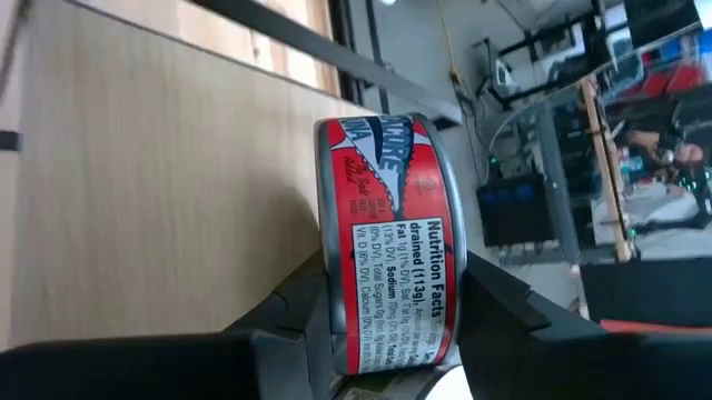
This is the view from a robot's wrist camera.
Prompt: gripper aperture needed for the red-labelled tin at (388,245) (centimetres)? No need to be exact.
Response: 3 centimetres

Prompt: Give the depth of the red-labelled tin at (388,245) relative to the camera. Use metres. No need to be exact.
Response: 0.08 metres

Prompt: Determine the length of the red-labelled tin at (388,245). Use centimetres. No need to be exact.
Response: 7 centimetres

